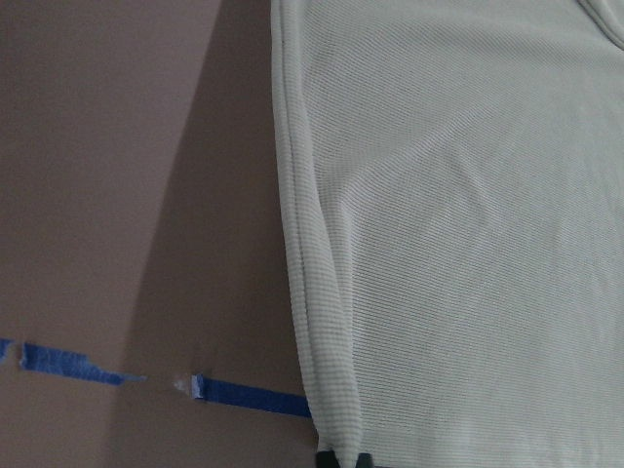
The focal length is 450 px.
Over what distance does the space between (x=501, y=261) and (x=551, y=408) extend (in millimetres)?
116

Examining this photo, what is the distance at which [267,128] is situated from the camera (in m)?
0.231

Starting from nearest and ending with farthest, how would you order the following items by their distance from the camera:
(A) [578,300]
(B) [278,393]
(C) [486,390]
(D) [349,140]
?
(B) [278,393]
(D) [349,140]
(C) [486,390]
(A) [578,300]

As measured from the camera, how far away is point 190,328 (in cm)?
20.9

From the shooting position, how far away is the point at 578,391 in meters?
0.341

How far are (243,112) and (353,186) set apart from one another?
2.83 inches

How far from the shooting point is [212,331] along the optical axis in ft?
0.702

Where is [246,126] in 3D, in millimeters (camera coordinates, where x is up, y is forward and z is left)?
(55, 226, 33)

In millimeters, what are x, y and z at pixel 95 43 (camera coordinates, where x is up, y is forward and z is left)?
(84, 197, 95)

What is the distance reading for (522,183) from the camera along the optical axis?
1.055 ft

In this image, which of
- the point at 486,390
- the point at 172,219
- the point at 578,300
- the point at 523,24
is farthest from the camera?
the point at 578,300

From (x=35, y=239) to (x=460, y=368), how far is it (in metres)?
0.244

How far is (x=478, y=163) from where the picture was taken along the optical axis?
0.987 feet

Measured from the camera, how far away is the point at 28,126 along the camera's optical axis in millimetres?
184

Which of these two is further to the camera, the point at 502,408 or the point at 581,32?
the point at 581,32

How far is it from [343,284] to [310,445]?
85 mm

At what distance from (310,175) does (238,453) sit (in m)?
0.137

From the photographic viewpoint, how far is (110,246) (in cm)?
19.6

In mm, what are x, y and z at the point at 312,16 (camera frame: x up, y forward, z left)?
(119, 244, 0)

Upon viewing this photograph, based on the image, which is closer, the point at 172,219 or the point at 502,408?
the point at 172,219

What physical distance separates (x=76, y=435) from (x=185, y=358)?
0.052m

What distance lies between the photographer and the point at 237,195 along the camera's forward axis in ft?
0.729
